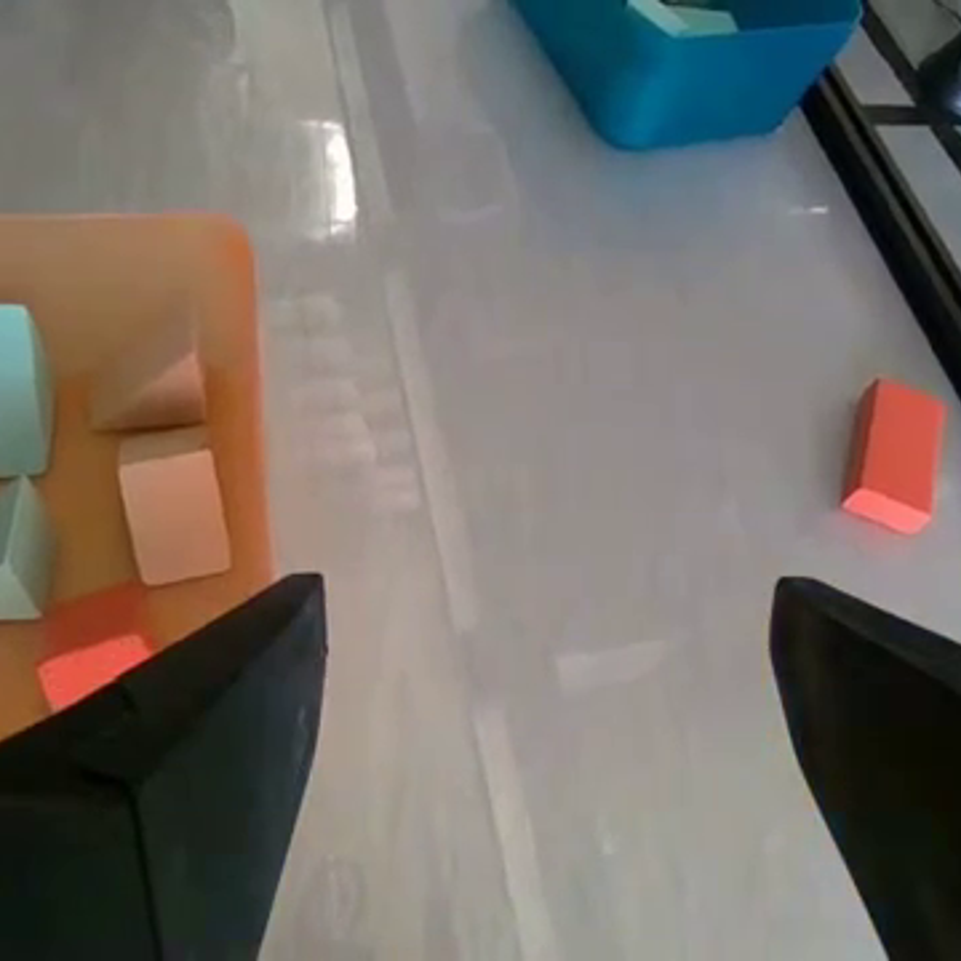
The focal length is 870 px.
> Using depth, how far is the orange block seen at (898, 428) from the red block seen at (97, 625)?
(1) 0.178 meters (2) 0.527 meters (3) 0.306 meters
3
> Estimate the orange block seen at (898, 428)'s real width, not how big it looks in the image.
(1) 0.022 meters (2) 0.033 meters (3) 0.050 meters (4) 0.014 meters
2
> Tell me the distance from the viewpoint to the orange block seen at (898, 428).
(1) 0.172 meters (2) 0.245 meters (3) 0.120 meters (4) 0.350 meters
4
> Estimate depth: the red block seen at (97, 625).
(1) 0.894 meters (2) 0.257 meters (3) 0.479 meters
2
